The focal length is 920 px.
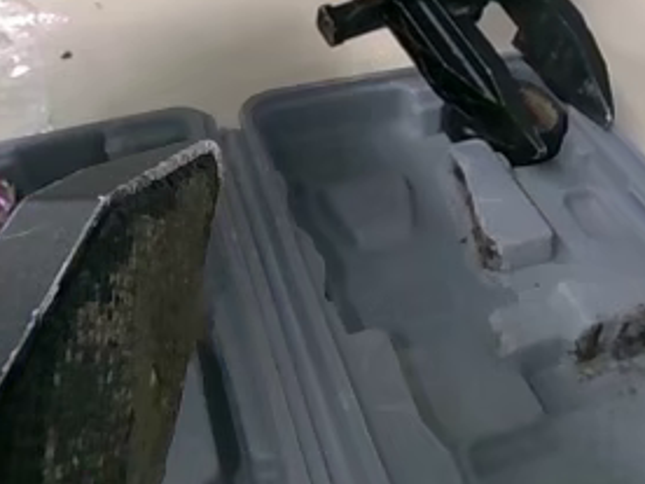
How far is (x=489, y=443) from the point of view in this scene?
0.731 ft

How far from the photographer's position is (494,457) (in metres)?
0.22

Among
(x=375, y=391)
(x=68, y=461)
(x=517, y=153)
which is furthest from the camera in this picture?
(x=517, y=153)

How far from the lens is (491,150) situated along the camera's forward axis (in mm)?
295

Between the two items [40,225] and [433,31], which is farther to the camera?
[433,31]

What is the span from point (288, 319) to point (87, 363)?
179 millimetres

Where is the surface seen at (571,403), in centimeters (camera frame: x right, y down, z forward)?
(6.2, 4.0, 23.0)

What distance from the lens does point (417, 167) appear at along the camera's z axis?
30.2 cm

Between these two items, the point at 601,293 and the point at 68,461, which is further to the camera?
the point at 601,293

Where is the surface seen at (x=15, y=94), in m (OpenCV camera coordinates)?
(-0.120, -0.059, 0.376)

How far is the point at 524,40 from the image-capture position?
31.6cm

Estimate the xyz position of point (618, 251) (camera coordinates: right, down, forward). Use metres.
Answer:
(0.086, 0.003, 0.264)

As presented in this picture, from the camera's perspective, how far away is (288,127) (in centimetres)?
31.4

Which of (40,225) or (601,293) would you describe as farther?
(601,293)

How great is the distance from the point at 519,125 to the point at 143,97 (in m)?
0.15

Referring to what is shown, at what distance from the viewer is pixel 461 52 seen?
0.29 meters

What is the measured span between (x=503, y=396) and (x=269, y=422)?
0.06m

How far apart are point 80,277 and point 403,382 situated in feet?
0.56

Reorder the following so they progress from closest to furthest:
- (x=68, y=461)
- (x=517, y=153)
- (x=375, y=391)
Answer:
1. (x=68, y=461)
2. (x=375, y=391)
3. (x=517, y=153)

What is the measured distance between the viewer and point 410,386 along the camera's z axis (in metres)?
0.24

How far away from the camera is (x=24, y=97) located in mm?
372

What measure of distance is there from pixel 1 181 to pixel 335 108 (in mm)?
108

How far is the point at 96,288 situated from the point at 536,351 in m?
0.18
